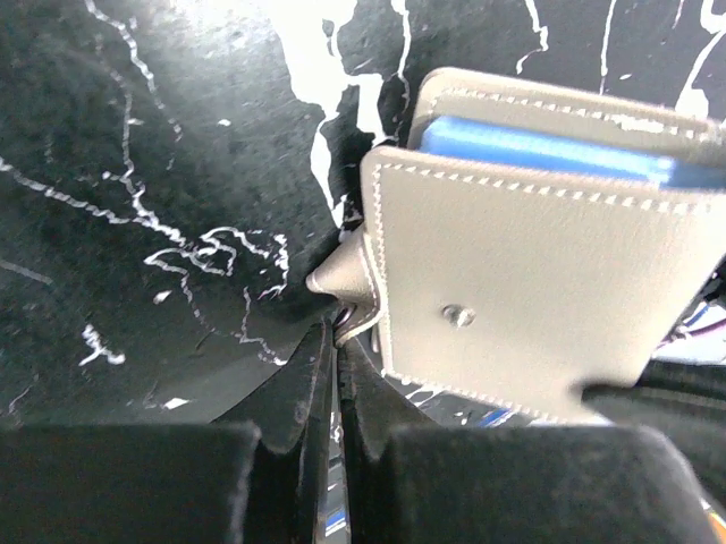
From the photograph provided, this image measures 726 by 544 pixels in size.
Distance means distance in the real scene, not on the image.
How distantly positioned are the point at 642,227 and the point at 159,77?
0.10 metres

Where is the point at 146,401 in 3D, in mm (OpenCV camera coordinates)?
(-60, 36, 133)

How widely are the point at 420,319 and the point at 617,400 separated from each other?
6.1 cm

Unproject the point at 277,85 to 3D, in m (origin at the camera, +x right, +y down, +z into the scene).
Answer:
(-0.017, -0.037, 0.096)

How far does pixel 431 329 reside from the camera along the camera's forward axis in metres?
0.14

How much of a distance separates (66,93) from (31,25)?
0.035ft

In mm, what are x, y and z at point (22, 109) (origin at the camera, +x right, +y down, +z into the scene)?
(-54, -26, 75)

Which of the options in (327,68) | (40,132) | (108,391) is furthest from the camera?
(108,391)

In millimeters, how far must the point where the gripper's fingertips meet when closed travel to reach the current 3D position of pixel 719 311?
442

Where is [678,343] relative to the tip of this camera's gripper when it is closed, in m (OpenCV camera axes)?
(0.297, 0.047, 0.306)

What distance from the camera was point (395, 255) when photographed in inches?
4.91

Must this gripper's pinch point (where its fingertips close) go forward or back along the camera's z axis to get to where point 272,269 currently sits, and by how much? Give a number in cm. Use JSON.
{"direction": "back", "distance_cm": 2.2}

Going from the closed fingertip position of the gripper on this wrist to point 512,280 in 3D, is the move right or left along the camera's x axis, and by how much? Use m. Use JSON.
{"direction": "right", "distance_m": 0.045}

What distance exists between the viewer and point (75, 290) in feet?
0.33

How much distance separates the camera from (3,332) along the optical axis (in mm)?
97

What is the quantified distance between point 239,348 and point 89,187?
6.6 centimetres

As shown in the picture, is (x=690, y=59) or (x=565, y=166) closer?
(x=565, y=166)

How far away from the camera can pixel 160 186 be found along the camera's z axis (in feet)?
0.32

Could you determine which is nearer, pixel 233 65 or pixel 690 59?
pixel 233 65

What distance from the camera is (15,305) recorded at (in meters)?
0.10

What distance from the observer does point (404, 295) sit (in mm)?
136

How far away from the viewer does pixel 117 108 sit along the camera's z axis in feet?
0.27

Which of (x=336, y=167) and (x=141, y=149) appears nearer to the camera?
(x=141, y=149)

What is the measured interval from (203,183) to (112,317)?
0.04 metres

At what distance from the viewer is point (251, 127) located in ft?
0.32

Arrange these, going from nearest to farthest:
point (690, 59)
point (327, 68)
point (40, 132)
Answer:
1. point (40, 132)
2. point (327, 68)
3. point (690, 59)

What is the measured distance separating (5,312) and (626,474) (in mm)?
109
